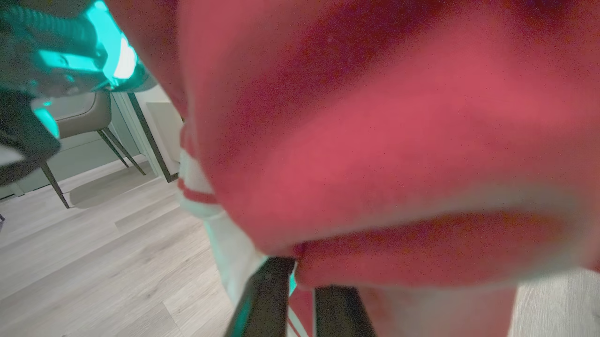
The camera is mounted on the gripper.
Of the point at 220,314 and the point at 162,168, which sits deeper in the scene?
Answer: The point at 162,168, I'd say.
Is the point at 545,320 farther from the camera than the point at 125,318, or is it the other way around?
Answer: The point at 125,318 is more distant.
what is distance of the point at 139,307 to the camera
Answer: Its depth is about 0.717 meters.
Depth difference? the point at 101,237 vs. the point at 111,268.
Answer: Around 0.179 meters, I think.
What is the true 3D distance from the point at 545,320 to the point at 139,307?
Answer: About 1.104 meters.
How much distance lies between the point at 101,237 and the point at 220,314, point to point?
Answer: Roughly 0.798 meters.
